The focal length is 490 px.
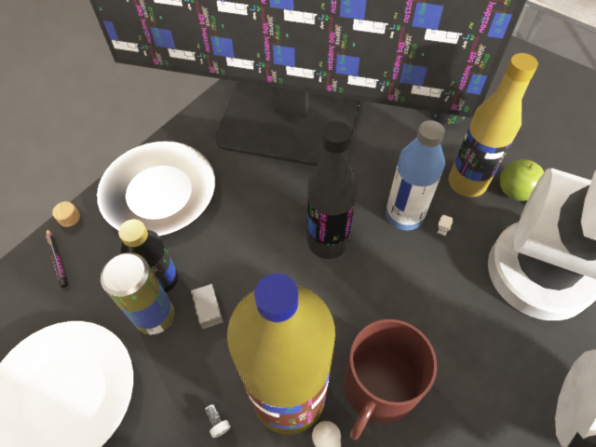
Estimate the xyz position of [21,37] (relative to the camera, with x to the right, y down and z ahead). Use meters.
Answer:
(-1.356, -0.912, 2.407)

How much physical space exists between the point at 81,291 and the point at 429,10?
58.5 centimetres

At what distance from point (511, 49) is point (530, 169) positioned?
1.109 ft

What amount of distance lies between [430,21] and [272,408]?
0.491 metres

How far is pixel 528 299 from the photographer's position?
0.623m

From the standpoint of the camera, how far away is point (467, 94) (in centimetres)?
69.5

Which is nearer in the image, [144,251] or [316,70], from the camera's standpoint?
[144,251]

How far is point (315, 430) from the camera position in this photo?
0.553 metres

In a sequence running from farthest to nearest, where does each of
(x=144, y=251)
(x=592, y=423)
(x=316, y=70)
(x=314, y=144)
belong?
(x=314, y=144) → (x=316, y=70) → (x=144, y=251) → (x=592, y=423)

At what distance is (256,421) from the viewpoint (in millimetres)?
583

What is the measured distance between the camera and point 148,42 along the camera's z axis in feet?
2.459

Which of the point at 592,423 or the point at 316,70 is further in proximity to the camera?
the point at 316,70

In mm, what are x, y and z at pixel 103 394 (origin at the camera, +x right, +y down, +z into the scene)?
(-237, 208, 597)

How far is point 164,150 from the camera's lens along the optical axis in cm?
78.6

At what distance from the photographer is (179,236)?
0.718 metres

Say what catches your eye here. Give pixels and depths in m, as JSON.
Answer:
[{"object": "block", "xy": [207, 306], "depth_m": 0.633}, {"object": "monitor", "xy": [317, 59], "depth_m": 0.703}, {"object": "pen", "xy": [56, 260], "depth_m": 0.688}, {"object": "plug", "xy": [444, 224], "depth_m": 0.713}]

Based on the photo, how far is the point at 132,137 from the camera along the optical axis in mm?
2059

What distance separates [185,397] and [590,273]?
0.495 meters
